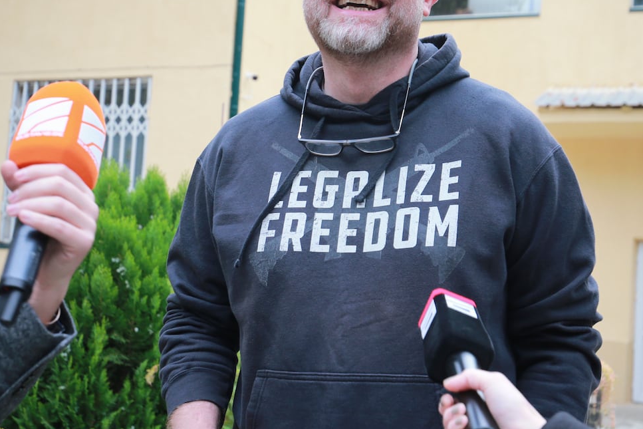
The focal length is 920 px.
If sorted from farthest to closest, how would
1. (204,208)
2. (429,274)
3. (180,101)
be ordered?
(180,101) > (204,208) > (429,274)

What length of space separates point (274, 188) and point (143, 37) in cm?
861

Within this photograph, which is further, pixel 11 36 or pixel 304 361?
pixel 11 36

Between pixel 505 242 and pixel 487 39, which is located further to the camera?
pixel 487 39

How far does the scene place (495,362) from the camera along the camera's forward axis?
199 centimetres

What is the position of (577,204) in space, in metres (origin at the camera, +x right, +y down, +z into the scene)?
(0.59, -0.02, 2.11)

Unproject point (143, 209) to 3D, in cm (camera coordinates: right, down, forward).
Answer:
(-103, -3, 538)

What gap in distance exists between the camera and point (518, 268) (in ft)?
6.77

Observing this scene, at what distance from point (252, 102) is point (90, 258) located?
5418 mm

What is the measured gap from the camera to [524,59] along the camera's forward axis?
11.7 metres

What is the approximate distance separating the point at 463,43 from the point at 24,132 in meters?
10.9

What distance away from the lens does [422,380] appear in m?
1.97

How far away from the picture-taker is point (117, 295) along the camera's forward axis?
480 cm

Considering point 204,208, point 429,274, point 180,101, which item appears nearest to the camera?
point 429,274

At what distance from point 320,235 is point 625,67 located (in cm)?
1009

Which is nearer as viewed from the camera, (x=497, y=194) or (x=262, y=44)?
(x=497, y=194)

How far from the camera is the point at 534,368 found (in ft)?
6.69

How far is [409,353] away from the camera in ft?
6.53

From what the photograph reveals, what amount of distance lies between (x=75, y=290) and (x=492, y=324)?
10.7ft

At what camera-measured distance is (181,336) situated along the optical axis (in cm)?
239

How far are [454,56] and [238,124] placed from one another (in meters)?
0.60

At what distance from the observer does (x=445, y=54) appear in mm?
2358

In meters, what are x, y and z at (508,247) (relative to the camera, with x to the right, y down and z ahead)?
(0.42, 0.07, 2.07)
